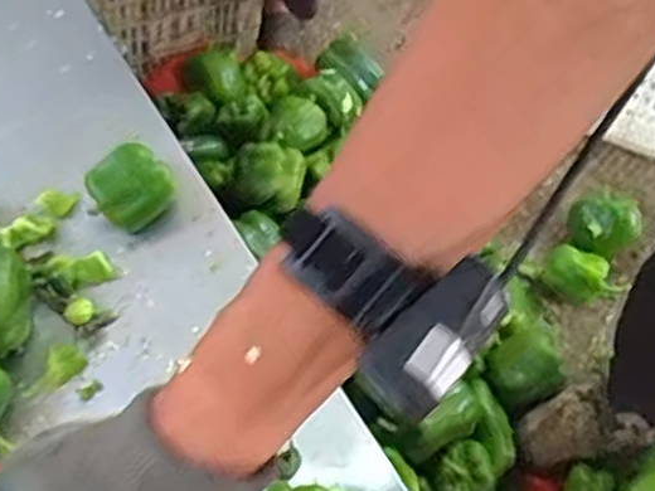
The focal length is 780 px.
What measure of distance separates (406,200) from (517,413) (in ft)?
2.339

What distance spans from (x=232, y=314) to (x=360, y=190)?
0.076 m

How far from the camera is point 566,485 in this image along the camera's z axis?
37.34 inches

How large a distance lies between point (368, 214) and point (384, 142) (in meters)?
0.032

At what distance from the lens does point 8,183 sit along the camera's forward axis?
2.944 ft

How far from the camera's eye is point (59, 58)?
2.986 feet

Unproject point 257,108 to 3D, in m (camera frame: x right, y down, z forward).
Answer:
(-0.107, -0.209, 1.194)

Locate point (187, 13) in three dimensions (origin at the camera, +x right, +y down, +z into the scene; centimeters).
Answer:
(-22.0, -36.3, 121.8)

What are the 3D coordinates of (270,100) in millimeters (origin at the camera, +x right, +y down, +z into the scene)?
(-90, -229, 1227)

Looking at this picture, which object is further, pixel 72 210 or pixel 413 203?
pixel 72 210

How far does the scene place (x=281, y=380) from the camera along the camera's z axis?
13.10 inches

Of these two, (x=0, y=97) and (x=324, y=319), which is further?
(x=0, y=97)

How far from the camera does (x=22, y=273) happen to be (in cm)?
71.0

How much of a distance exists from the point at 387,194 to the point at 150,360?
1.512 ft

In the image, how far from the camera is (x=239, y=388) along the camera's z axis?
326 millimetres

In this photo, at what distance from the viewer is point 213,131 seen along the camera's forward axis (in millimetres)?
1165

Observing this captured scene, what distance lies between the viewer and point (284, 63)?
1293 mm

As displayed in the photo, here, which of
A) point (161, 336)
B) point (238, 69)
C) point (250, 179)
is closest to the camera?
point (161, 336)

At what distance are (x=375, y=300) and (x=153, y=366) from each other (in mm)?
443

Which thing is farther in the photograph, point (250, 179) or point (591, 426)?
point (250, 179)

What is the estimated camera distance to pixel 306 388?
0.341 meters

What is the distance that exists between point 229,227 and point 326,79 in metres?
0.476

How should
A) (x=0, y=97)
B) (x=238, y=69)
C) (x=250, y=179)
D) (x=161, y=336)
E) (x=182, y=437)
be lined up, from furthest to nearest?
(x=238, y=69) → (x=250, y=179) → (x=0, y=97) → (x=161, y=336) → (x=182, y=437)
